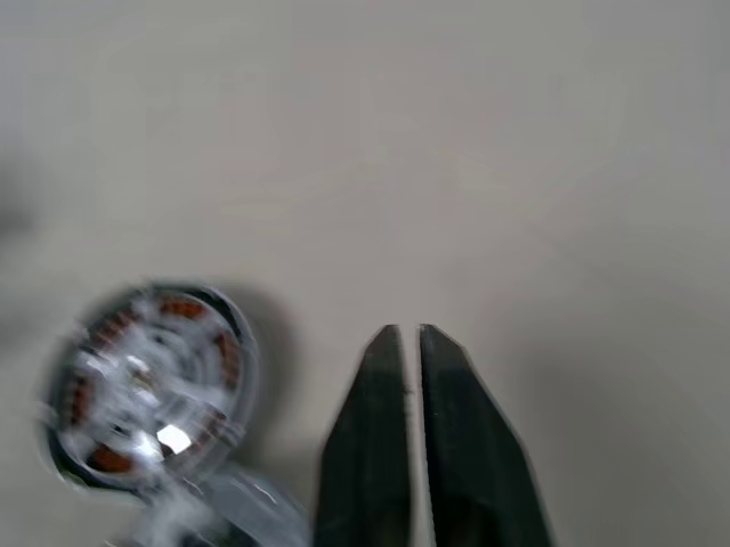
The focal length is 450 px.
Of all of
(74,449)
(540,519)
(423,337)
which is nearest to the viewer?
(540,519)

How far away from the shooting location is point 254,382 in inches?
6.22

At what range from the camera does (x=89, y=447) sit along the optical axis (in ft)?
0.509

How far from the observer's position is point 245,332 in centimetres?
16.3

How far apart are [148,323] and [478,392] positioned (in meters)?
0.138

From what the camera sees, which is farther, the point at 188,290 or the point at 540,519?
the point at 188,290

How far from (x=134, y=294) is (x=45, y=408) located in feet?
0.166

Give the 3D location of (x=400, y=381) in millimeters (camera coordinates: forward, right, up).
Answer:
(80, 7, -19)

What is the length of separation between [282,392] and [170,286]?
0.059m

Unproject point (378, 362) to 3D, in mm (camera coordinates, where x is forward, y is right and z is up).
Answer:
(81, 3, -16)

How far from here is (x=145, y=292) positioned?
17.5cm

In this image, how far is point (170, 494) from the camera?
14.3cm

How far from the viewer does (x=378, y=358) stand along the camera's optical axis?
0.083m

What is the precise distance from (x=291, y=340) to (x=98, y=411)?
74mm

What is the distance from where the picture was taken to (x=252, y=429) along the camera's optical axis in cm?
17.3

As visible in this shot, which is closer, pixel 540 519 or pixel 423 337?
pixel 540 519

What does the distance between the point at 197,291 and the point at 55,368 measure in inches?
2.47

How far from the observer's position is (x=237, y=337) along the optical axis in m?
0.162

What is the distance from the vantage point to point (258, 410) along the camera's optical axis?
0.576 feet

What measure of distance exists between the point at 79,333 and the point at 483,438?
6.64 inches

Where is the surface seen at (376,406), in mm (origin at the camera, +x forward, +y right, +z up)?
(71, 3, -21)

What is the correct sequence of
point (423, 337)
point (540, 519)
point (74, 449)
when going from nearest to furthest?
1. point (540, 519)
2. point (423, 337)
3. point (74, 449)
